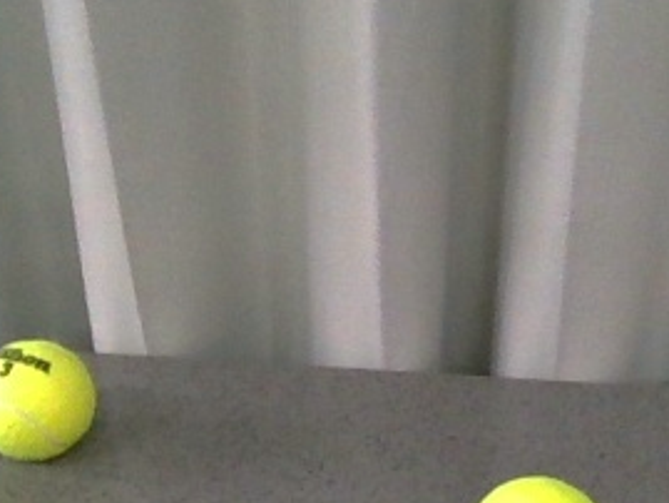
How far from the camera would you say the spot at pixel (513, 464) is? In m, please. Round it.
0.57 m, roughly.
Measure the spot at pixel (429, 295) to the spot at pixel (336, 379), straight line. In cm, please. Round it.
Close to 8 cm.
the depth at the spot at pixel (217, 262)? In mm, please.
688 mm, roughly.
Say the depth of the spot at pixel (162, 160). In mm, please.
It's about 638 mm away.
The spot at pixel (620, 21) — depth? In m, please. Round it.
About 0.55 m.
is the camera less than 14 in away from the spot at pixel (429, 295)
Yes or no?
no
